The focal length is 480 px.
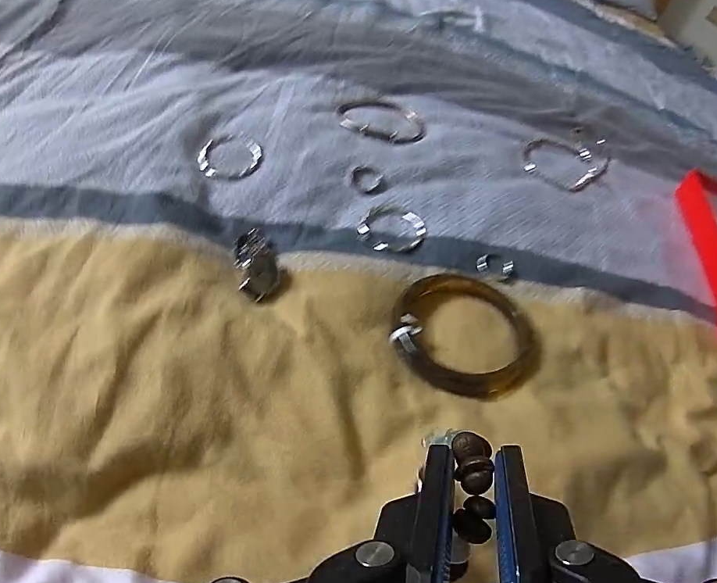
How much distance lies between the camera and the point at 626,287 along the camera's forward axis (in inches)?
12.09

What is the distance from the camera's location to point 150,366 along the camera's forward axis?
0.661ft

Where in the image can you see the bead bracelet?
(473, 480)

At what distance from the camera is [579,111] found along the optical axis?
0.495m

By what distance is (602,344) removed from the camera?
0.265 metres

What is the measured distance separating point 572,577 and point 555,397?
0.185 meters

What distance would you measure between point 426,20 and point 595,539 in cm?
60.5

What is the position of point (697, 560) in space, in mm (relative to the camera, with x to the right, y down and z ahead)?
(176, 146, 181)

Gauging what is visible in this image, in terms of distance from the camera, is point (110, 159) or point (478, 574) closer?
point (478, 574)

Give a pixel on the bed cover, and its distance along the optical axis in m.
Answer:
[73,351], 0.198 m

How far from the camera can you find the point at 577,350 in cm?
25.7

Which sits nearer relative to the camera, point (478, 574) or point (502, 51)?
point (478, 574)

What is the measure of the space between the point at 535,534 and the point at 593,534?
15.7 centimetres

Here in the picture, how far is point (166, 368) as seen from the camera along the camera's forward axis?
0.202 meters

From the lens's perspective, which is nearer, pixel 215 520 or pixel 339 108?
pixel 215 520

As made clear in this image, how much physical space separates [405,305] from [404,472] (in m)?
0.091

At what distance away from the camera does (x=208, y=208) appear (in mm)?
273

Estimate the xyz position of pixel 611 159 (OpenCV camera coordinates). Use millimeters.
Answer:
(257, -146, 441)

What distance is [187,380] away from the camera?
20.2 cm
